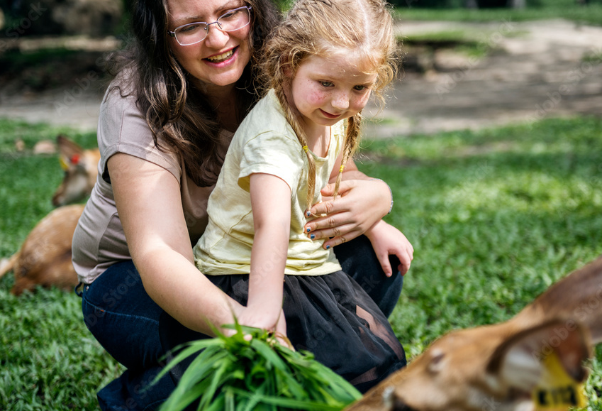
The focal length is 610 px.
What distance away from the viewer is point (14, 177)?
6958mm

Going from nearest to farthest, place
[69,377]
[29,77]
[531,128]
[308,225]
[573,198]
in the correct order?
[308,225]
[69,377]
[573,198]
[531,128]
[29,77]

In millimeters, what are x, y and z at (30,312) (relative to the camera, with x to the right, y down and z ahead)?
(-1645, 652, 3693)

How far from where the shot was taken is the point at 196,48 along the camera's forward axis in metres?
2.18

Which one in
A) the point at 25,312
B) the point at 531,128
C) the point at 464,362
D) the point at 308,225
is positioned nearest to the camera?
the point at 464,362

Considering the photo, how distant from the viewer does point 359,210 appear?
2.38 m

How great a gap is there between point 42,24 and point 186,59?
1948cm

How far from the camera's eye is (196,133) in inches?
90.3

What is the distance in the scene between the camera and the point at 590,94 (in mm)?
12163

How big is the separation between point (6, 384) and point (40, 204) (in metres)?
3.43

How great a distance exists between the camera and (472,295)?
3.91m

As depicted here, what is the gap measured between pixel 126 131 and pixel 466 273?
9.29 ft

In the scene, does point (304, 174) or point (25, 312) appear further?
point (25, 312)

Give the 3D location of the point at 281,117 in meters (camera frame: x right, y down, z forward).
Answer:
(-0.06, -0.29, 2.03)

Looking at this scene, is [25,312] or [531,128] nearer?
[25,312]

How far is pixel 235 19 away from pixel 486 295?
8.24ft

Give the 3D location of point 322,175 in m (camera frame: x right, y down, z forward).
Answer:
(0.08, -0.11, 2.25)

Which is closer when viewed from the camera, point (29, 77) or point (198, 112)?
point (198, 112)

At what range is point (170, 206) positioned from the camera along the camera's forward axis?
209 centimetres

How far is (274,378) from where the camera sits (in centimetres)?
152

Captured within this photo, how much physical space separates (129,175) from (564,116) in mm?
9932

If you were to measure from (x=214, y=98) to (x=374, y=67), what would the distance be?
2.49 ft

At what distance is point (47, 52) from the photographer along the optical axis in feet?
54.1
